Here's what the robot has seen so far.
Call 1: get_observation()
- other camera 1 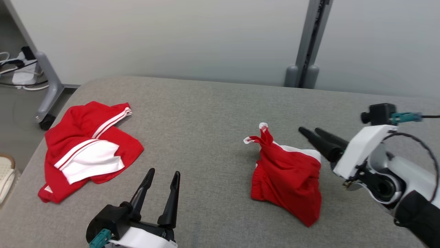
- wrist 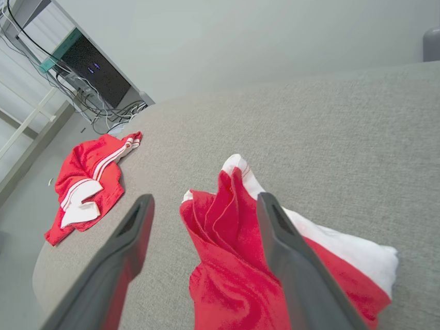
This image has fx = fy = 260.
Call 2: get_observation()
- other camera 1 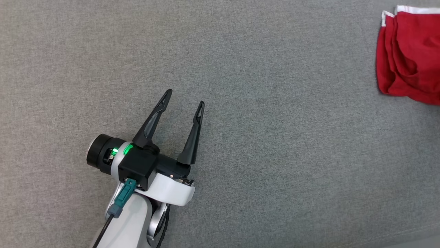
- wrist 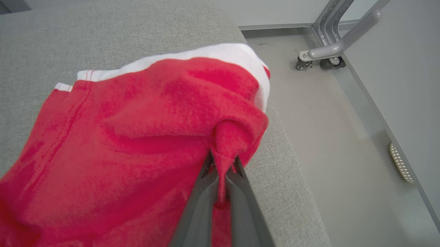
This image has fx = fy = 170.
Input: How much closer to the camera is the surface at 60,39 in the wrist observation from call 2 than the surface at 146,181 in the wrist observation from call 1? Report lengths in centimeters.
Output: 22.3 centimeters
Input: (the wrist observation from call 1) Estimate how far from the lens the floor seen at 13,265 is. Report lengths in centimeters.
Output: Around 133.0 centimeters
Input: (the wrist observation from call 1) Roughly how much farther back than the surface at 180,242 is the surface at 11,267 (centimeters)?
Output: Around 103.2 centimeters
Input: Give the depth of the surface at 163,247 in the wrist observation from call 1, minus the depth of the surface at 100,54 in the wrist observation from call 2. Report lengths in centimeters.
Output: 12.1 centimeters
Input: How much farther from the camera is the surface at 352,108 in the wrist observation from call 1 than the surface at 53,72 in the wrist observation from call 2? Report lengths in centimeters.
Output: 13.8 centimeters
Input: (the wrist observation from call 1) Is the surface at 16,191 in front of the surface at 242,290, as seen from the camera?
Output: No
